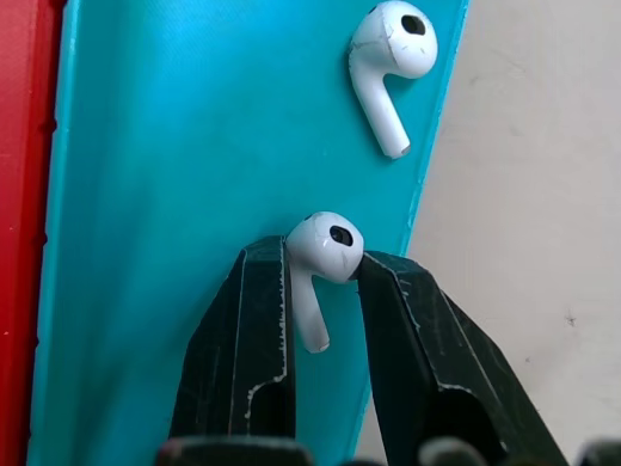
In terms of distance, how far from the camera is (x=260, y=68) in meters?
0.101

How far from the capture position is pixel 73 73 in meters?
0.071

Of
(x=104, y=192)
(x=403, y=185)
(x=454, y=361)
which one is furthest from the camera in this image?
(x=403, y=185)

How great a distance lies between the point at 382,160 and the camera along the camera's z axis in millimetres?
116

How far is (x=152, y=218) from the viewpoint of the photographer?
3.78 inches

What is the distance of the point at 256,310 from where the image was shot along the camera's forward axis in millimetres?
69

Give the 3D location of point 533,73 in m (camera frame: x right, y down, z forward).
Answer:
(0.062, -0.045, 0.134)

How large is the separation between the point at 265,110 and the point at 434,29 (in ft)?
0.151

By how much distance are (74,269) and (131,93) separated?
3.5 cm

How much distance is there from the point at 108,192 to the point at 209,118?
26 millimetres

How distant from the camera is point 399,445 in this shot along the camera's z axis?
0.070 metres

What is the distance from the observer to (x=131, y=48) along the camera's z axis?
0.088 m

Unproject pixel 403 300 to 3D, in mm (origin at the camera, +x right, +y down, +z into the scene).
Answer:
(14, 10, 74)

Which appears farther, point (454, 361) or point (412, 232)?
point (412, 232)

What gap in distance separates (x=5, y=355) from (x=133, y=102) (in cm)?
5.1

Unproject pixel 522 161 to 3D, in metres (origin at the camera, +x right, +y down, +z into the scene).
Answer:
(0.061, -0.020, 0.137)

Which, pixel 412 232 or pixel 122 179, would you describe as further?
pixel 412 232

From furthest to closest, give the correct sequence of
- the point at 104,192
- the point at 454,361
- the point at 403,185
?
1. the point at 403,185
2. the point at 104,192
3. the point at 454,361

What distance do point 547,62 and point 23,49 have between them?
5.12 inches

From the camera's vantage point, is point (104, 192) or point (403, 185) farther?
point (403, 185)

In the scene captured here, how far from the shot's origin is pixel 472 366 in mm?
65

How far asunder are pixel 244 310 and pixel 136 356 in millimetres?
42

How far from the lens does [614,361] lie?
156 millimetres
